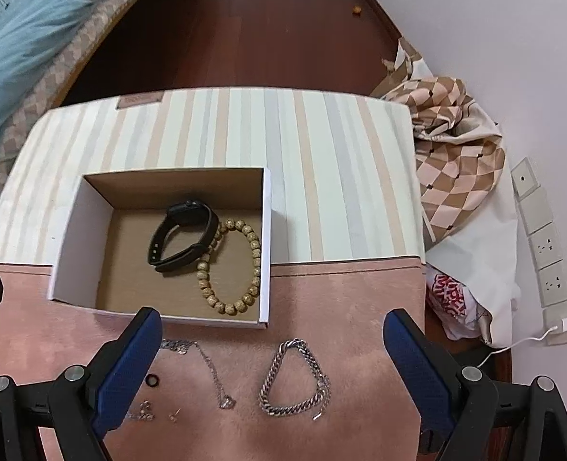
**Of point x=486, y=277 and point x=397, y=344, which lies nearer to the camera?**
Point x=397, y=344

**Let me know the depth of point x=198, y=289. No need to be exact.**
10 in

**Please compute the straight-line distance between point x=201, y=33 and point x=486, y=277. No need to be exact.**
58 in

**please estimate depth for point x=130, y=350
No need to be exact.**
3 in

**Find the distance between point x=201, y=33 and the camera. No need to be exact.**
46 in

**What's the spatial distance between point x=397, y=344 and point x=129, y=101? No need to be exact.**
17 in

